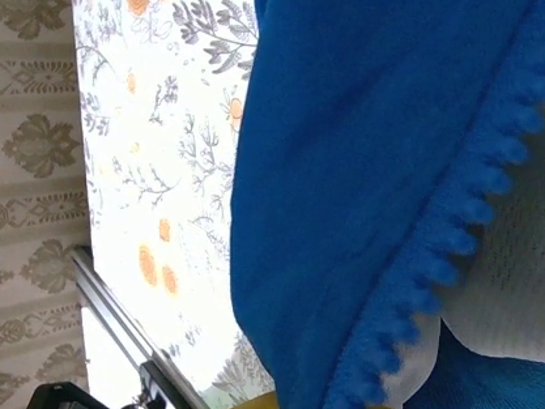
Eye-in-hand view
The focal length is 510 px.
Input: Give me the depth of the spot at (471, 207). Measure in inches.
Output: 2.1 inches
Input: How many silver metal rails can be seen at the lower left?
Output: There is one silver metal rail.
Input: Relative to the camera, is point (187, 89) nearer than point (106, 316)? Answer yes or no.
Output: yes
Input: Out of point (162, 51) and point (81, 94), which is closer in?
Output: point (162, 51)
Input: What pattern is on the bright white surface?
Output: Grey leafy sprigs and orange spots
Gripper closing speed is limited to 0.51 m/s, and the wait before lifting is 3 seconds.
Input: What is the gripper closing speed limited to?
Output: 0.51 m/s
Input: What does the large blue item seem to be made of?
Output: Soft fabric
